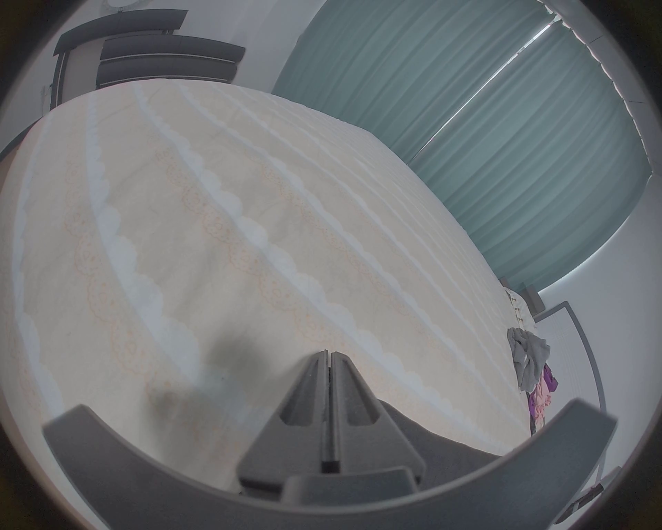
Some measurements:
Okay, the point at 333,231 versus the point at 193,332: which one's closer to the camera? the point at 193,332
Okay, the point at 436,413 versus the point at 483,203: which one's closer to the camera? the point at 436,413
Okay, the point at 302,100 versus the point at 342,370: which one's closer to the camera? the point at 342,370
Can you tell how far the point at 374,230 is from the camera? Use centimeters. 21.6 cm
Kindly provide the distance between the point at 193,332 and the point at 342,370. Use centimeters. 7.3 cm
